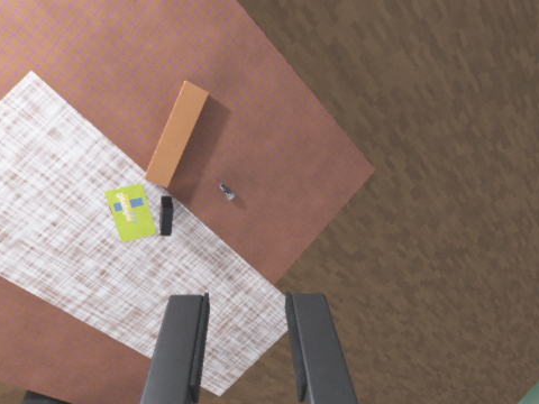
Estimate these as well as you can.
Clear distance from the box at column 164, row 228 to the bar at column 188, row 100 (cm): 2 centimeters
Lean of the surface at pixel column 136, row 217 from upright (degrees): 90°
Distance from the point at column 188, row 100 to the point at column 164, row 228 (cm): 18 centimeters
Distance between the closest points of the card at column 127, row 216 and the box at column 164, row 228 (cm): 1 centimeter
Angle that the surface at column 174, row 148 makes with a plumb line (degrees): 90°
